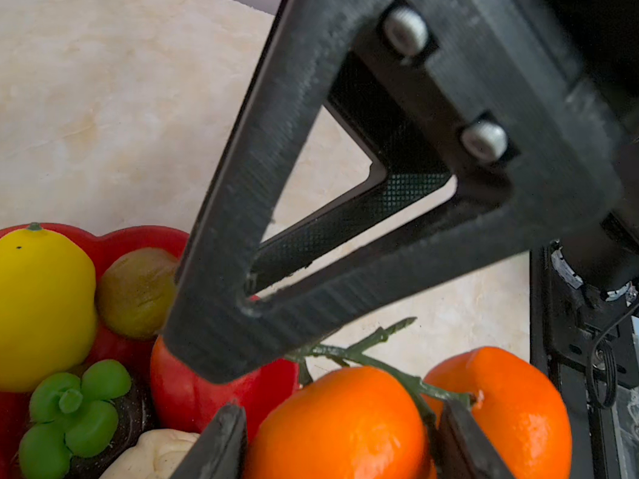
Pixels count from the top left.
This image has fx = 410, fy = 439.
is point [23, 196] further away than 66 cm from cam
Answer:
No
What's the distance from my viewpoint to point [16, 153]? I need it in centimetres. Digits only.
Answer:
35.6
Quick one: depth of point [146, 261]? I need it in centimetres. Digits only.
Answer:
24.2
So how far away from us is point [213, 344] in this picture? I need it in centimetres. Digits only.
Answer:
7.8
